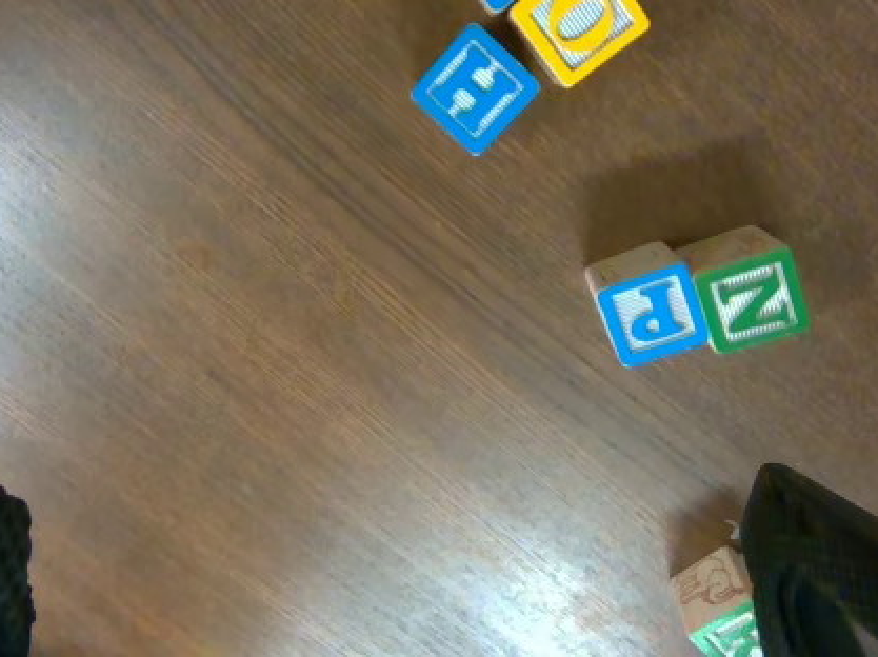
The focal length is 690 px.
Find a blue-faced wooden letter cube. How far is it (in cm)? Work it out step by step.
Pixel: (474, 91)
Edges: (443, 125), (508, 53)
Span in the image = √((508 − 443)² + (125 − 53)²) = 97 px
Physical span ≈ 2.9 cm
Depth = focal length × physical span ÷ span in the image = 690 × 2.9 ÷ 97 = 20.6 cm
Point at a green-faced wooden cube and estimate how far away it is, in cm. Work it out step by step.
Pixel: (740, 264)
Edges: (728, 232), (765, 342)
Span in the image = √((765 − 728)² + (342 − 232)²) = 116 px
Physical span ≈ 4.0 cm
Depth = focal length × physical span ÷ span in the image = 690 × 4.0 ÷ 116 = 23.8 cm
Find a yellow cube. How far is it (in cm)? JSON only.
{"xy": [577, 15], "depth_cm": 20.4}
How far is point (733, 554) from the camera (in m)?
0.089
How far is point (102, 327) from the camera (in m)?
0.299
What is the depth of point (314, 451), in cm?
30.0
